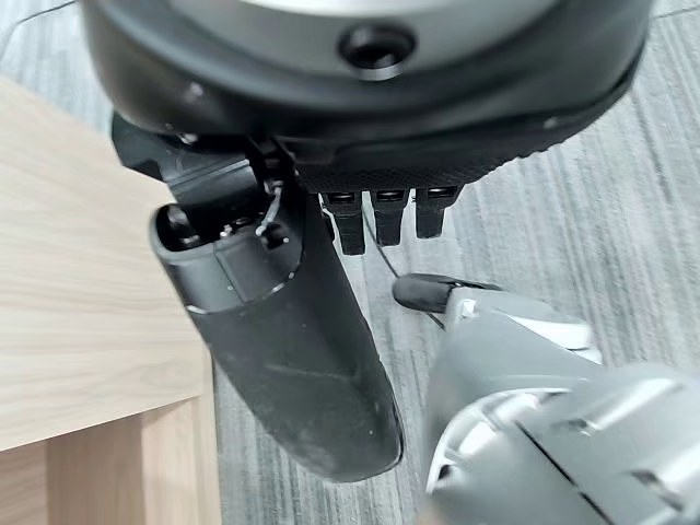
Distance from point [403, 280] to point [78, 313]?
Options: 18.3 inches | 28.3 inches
18.3 inches
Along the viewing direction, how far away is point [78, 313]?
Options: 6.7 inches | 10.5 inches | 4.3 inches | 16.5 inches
16.5 inches
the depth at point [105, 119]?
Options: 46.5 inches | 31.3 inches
31.3 inches
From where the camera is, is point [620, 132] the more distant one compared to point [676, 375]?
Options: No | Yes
Yes
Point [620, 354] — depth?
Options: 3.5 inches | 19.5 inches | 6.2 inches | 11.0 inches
19.5 inches
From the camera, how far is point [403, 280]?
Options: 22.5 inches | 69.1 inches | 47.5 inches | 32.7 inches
22.5 inches
